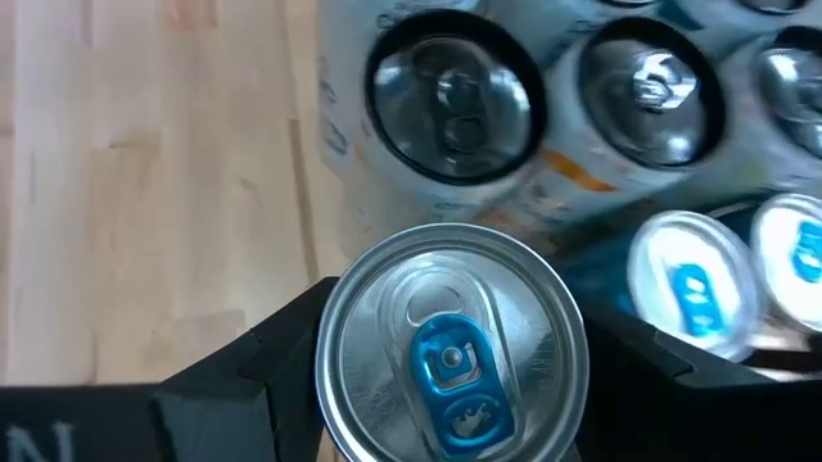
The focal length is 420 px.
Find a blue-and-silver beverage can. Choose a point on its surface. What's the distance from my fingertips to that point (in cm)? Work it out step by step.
Where the fingertips would meet: at (447, 300), depth: about 10.9 cm
Blue-and-silver beverage can: at (452, 371), depth: about 7.6 cm
Forward = object depth - fingertip depth = 7.6 - 10.9 = -3.3 cm
Right of the fingertips: about -0.2 cm
Down from the fingertips: about 0.7 cm
Total distance = sqrt(forward^2 + right^2 + down^2) = sqrt((-3.3)^2 + (-0.2)^2 + 0.7^2) = 3.4 cm
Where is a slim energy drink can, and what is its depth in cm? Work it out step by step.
Pixel: (450, 132)
Edges: (358, 127), (534, 151)
Size in pixels = sqrt((534 - 358)^2 + (151 - 127)^2) = 178 px
True size: about 5.0 cm
Distance = focal length * true size / size in pixels = 420 * 5.0 / 178 = 11.8 cm
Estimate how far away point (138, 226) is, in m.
0.277
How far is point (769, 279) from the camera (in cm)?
14.6
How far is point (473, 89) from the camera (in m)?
0.118
